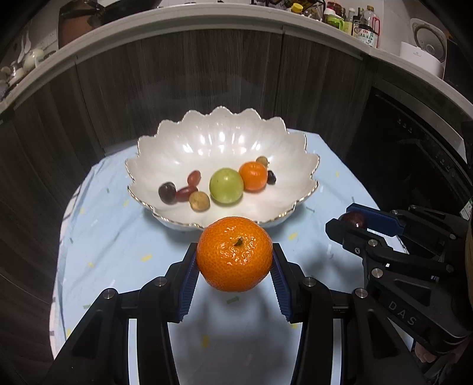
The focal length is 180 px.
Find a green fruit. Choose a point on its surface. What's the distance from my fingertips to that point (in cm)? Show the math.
Where the fingertips would meet: at (234, 249), depth ≈ 13.1 cm
Green fruit: at (225, 186), depth ≈ 23.9 cm
Ahead = object depth − fingertip depth = 23.9 − 13.1 = 10.8 cm
Right of the fingertips ≈ -1.1 cm
Down from the fingertips ≈ -5.5 cm
Total distance = √(ahead² + right² + down²) = √(10.8² + (-1.1)² + (-5.5)²) = 12.2 cm
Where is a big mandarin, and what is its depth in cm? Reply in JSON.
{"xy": [233, 249], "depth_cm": 9.4}
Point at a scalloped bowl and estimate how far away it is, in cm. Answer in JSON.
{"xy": [206, 143], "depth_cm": 34.6}
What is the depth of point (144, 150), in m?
0.266
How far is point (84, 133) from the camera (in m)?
0.406
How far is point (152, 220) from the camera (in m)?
0.244
